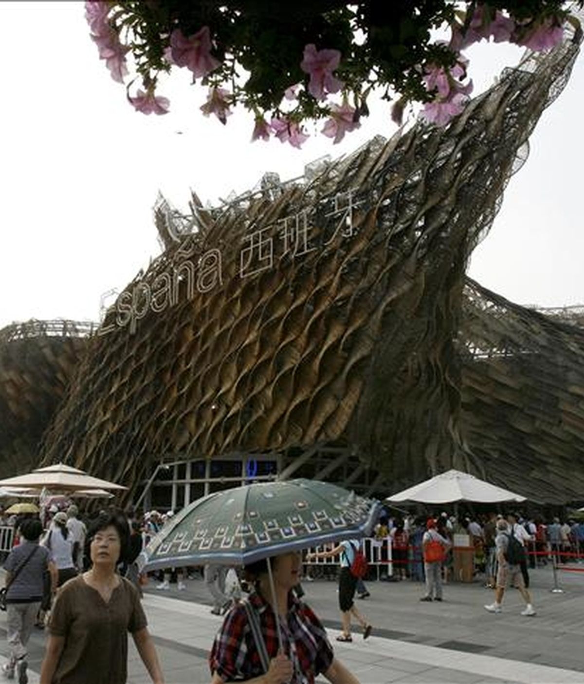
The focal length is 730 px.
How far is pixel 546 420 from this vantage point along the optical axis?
40.9 m

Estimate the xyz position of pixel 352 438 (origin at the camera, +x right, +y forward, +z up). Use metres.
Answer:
(2.22, 26.91, -3.56)

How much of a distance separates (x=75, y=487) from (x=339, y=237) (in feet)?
46.6

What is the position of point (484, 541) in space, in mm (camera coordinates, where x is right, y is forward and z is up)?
(5514, 20859, -5681)

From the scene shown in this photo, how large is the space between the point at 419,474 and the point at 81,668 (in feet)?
86.8

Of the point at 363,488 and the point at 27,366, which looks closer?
the point at 363,488

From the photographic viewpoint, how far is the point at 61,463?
125 feet

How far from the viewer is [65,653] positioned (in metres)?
3.93

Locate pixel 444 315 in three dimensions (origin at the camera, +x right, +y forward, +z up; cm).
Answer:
(623, 2991, 107)

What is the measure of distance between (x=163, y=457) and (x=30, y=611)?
1001 inches

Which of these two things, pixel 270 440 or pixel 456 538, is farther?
pixel 270 440

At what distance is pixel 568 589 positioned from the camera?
17000 millimetres

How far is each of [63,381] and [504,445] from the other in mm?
27588

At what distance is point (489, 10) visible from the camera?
2949mm

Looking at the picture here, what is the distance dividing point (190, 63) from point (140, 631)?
3107 millimetres

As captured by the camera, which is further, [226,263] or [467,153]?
[226,263]

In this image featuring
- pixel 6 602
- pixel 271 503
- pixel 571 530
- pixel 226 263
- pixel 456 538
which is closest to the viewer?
pixel 271 503

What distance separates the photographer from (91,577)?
4.16 m

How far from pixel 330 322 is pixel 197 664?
64.2 ft

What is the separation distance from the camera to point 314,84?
3002 millimetres

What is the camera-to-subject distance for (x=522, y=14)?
114 inches

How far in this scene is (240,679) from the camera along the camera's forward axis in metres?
3.22

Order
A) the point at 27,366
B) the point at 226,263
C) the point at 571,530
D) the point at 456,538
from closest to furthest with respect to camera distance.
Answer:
1. the point at 456,538
2. the point at 571,530
3. the point at 226,263
4. the point at 27,366
